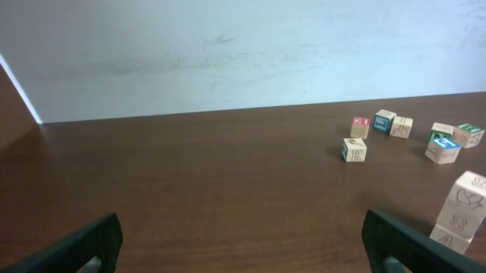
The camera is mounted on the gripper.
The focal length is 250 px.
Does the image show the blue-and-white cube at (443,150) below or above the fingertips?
Above.
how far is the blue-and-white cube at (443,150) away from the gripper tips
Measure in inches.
About 16.9 inches.
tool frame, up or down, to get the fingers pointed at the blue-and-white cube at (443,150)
Down.
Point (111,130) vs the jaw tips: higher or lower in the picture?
Higher.
